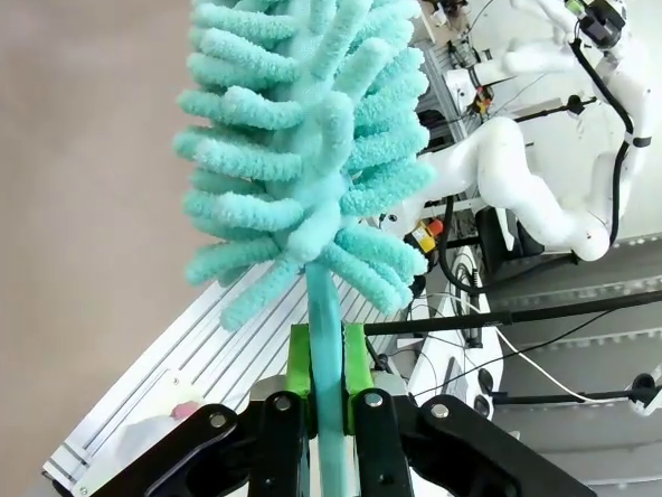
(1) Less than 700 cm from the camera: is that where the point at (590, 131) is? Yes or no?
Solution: Yes.
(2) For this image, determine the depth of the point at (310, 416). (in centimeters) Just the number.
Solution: 11.3
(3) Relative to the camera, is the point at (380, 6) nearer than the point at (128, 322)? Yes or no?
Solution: Yes.
